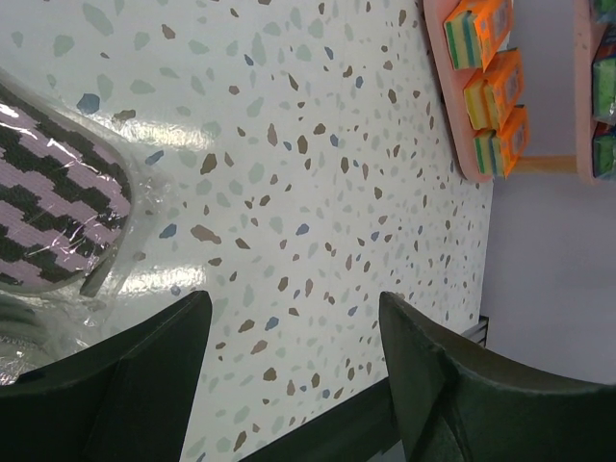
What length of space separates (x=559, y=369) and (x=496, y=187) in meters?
0.398

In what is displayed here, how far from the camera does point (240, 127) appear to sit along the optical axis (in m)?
0.331

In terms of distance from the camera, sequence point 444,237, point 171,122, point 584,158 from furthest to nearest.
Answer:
point 444,237 → point 584,158 → point 171,122

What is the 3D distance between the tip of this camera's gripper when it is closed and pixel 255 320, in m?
0.237

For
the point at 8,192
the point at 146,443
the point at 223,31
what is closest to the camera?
the point at 146,443

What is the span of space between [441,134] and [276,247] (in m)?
0.368

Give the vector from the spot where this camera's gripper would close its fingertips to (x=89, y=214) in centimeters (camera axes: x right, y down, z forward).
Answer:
(-11.5, -3.5, 5.6)

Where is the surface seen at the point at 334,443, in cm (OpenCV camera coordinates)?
(2.6, 27.2, 48.5)

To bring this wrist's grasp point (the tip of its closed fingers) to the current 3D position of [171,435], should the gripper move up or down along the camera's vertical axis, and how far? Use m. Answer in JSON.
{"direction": "down", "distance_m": 0.033}

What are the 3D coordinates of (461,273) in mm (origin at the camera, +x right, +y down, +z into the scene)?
(286, 77, 727)

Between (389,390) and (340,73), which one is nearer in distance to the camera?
(340,73)

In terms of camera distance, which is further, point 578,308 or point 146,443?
point 578,308

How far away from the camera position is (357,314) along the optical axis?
495 millimetres

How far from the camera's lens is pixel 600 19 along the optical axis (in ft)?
1.285

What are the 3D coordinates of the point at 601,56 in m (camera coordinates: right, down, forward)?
(0.335, -0.207, 0.434)

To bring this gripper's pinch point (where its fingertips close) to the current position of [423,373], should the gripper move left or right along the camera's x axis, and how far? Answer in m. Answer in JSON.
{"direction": "right", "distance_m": 0.035}

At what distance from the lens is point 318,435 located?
1.509ft

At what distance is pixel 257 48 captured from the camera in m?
0.333

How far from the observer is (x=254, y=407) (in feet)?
1.263

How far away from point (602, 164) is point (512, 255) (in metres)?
0.328

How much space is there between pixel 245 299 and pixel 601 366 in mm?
736

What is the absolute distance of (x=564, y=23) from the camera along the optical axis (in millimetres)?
712

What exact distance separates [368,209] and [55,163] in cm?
35.6

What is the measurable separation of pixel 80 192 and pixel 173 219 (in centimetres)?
10.1

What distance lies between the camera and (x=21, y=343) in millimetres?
204

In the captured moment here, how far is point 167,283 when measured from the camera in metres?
0.301

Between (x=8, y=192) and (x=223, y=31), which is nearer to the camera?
(x=8, y=192)
